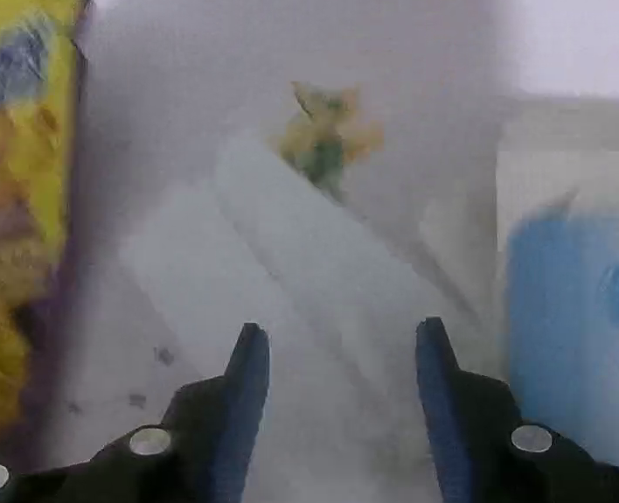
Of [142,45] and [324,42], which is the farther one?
[142,45]

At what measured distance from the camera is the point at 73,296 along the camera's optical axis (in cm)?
23.2

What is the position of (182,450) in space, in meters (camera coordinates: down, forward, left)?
(0.032, 0.081, 0.021)

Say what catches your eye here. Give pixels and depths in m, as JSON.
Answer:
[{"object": "white tissue sheets", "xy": [292, 236], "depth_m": 0.217}]

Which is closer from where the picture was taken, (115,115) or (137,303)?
(137,303)

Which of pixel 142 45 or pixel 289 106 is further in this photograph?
pixel 142 45

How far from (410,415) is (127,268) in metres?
0.136

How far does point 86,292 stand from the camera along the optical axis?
0.231 m

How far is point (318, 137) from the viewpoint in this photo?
236 millimetres

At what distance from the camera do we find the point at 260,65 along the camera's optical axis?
0.873 feet

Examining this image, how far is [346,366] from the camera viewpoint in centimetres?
18.8

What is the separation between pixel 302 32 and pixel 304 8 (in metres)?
0.021

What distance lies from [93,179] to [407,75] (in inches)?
6.55

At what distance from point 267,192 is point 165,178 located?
0.055m

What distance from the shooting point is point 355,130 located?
0.764ft

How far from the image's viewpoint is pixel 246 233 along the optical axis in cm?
22.3

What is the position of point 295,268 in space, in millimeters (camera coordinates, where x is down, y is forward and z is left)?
(7, 210, 5)

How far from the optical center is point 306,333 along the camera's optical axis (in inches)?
7.77
